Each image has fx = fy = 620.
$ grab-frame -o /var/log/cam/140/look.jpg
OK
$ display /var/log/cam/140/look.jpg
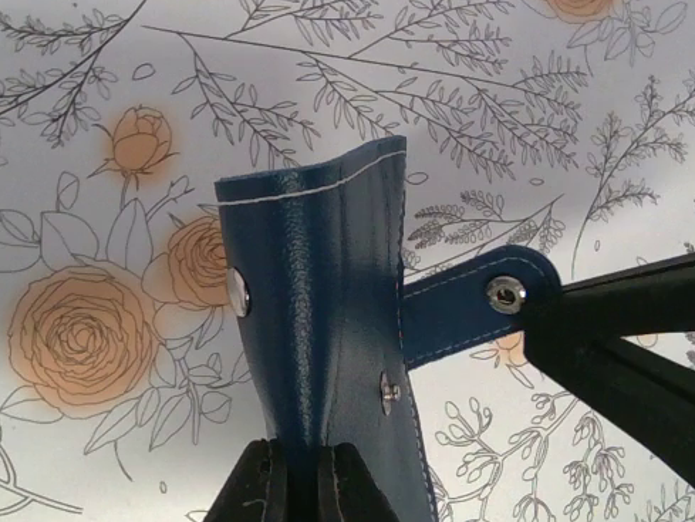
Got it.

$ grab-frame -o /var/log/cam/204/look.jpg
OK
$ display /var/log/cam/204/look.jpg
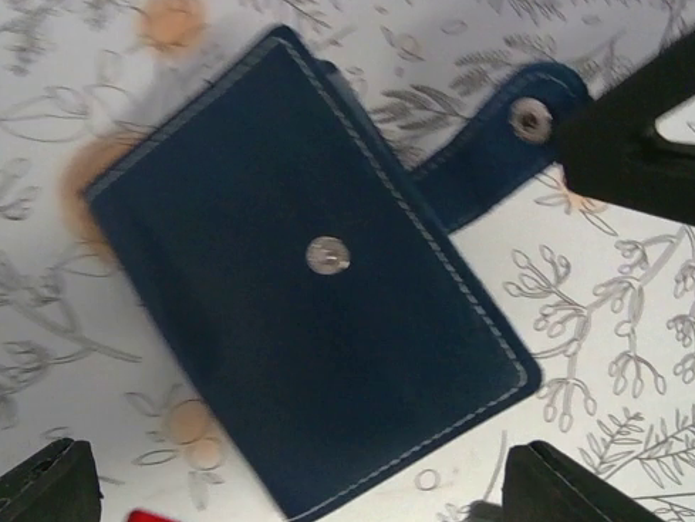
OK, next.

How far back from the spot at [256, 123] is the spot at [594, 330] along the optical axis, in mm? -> 47mm
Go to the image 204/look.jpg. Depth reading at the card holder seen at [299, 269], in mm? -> 148mm
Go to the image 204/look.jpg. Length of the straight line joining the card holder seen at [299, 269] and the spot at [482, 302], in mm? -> 43mm
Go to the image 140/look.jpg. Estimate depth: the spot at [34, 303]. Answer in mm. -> 158mm
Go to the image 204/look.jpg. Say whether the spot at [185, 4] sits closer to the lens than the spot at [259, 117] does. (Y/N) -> N
